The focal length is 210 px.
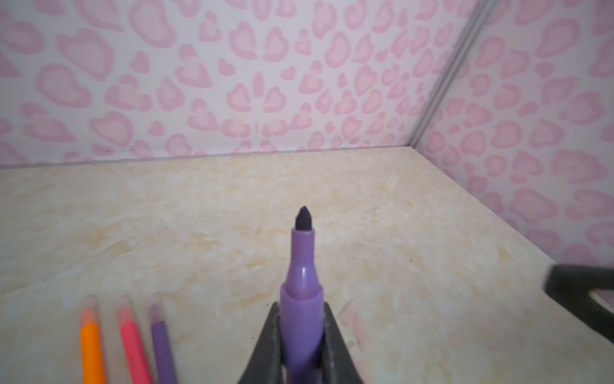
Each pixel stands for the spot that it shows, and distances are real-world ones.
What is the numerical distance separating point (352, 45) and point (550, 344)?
0.657m

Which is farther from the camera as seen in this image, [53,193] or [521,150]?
[521,150]

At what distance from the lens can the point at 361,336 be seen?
0.985ft

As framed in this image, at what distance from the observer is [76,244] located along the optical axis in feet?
1.061

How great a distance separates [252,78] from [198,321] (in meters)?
0.459

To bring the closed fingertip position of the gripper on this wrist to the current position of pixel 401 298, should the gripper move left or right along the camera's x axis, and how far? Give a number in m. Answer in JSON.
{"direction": "right", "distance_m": 0.170}

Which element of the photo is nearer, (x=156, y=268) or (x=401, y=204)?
(x=156, y=268)

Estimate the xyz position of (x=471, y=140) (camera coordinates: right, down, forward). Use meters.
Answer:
(0.535, -0.149, 0.665)

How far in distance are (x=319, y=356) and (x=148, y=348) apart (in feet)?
0.931

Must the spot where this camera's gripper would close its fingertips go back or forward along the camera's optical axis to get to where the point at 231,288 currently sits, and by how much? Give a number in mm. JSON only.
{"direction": "forward", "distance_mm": 222}

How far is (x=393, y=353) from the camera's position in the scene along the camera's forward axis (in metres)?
0.293

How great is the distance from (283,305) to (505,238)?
669 millimetres

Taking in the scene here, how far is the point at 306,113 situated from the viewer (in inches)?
23.79

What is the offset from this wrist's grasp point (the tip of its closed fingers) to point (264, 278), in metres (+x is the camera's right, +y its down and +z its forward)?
(-0.053, 0.075, 0.242)

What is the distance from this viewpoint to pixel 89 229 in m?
0.344

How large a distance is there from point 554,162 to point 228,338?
776 millimetres

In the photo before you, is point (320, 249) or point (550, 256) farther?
point (550, 256)

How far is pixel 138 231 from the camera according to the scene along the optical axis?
1.169 ft

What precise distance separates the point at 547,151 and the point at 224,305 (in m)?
0.778

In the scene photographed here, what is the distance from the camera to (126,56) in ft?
1.303

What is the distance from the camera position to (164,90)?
0.450 m

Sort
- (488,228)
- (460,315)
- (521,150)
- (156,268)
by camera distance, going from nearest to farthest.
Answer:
(156,268), (460,315), (488,228), (521,150)

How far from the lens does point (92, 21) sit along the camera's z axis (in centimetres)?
35.6

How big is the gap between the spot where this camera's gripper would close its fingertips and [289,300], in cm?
3.2

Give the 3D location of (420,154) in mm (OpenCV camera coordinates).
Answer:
(431, -124, 763)

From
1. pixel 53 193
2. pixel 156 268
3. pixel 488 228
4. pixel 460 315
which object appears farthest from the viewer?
pixel 488 228

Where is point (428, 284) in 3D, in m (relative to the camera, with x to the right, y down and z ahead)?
(0.230, 0.153, 0.382)
